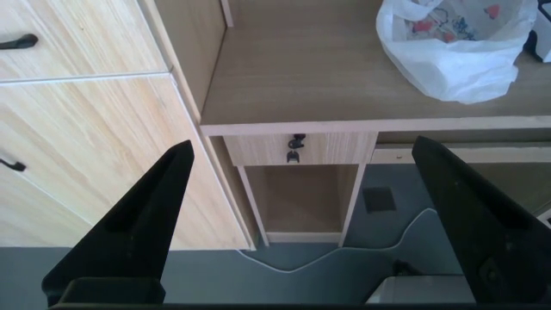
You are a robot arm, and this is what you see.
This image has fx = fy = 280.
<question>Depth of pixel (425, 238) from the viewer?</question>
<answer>40.9 inches.</answer>
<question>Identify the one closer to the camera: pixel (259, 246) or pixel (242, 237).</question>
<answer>Pixel (242, 237).</answer>
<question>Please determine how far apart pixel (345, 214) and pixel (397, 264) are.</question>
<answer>12.7 inches.</answer>
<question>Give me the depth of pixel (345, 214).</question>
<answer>33.1 inches.</answer>
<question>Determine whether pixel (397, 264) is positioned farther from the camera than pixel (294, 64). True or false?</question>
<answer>True.</answer>
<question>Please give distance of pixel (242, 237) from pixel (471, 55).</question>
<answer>28.5 inches.</answer>
